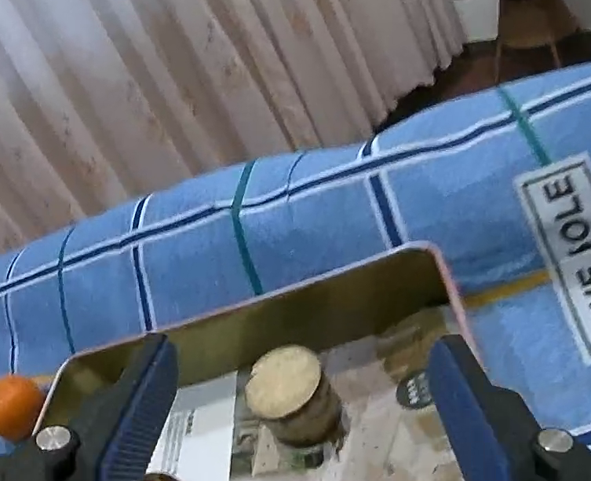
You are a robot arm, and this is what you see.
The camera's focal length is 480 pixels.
estimated depth of the point at 541,291:
19.1 centimeters
distance the point at 392,72 to the point at 79,302:
185.6 centimeters
the point at 88,28 distance to camera:
103.2 centimeters
